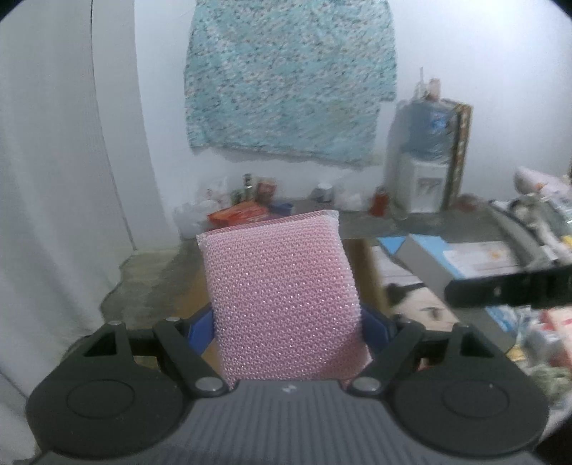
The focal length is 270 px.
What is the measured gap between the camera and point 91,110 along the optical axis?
935 millimetres

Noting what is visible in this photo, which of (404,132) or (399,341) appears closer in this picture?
(399,341)

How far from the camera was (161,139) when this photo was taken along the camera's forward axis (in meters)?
1.267

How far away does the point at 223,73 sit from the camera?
1471mm

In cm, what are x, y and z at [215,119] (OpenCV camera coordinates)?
(-51.3, -83.4, 163.1)

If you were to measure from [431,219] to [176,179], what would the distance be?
1695mm

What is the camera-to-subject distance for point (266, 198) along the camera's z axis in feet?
6.182

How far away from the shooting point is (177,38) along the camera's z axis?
3.955 feet

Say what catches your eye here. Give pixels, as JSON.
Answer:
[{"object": "pink mesh sponge", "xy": [282, 300]}]

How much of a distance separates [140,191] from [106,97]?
1.872ft

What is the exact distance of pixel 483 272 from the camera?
54.7cm

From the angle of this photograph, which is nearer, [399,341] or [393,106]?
[399,341]

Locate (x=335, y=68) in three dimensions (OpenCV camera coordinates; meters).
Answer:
(0.295, -1.125, 1.450)

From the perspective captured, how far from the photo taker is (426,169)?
1.563 meters

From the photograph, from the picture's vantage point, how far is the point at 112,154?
1.145 metres

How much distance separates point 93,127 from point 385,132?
1.819 metres

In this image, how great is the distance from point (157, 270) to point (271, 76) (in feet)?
4.510

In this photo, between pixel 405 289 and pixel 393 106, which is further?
pixel 393 106
